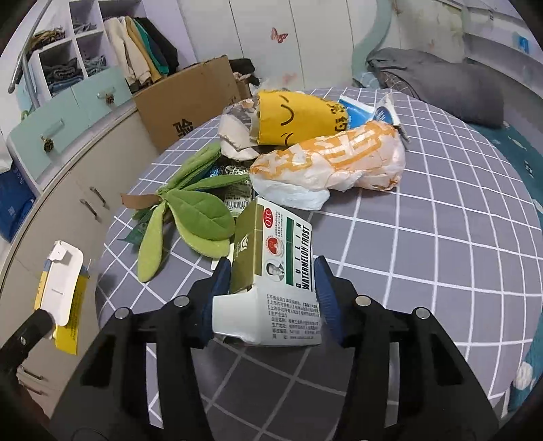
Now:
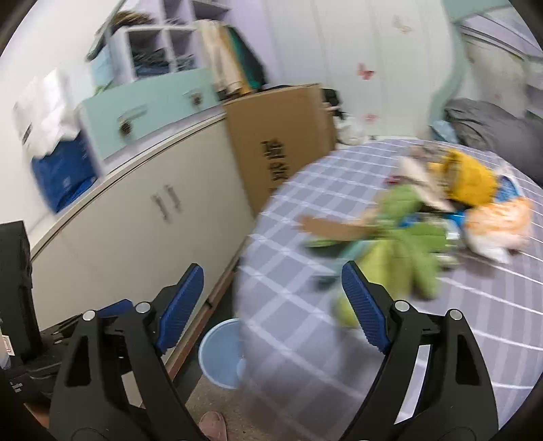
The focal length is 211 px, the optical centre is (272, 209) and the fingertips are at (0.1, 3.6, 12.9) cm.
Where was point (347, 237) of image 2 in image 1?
[140, 205]
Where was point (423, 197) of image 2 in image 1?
[224, 151]
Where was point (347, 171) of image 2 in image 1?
[200, 139]
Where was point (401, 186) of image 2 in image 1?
[211, 145]
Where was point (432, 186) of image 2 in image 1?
[237, 137]
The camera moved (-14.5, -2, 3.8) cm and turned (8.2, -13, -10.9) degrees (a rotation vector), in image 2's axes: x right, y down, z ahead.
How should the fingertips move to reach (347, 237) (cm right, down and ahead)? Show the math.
In image 1: (140, 205)
Lens distortion: too large to triangulate
Depth by eye ~ 16.3 cm
Right of the camera ~ 6.1 cm
Down from the camera ~ 2.3 cm
From the fingertips = (right, down, depth) - fingertips = (6.1, 2.3, 16.3) - (0.1, 3.6, 12.9) = (6.0, -1.3, 3.4) cm
Would the fingertips close on that exact spot? no
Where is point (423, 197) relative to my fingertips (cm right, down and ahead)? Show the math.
In image 1: (224, 151)
Lens distortion: too large to triangulate
Depth by eye ~ 17.1 cm
Right of the camera ~ 15.2 cm
Down from the camera ~ -1.2 cm
From the fingertips = (right, down, depth) - fingertips = (15.2, -1.2, 17.1) - (0.1, 3.6, 12.9) = (15.1, -4.8, 4.2) cm
Would the fingertips close on that exact spot? no
